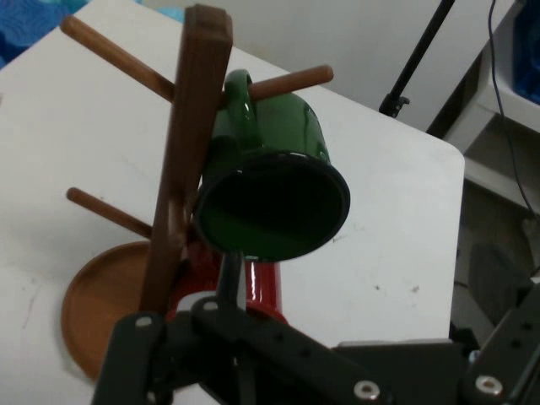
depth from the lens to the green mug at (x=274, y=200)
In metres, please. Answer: Roughly 0.339m from the viewpoint.
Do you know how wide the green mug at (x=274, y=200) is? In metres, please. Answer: 0.081m, roughly.
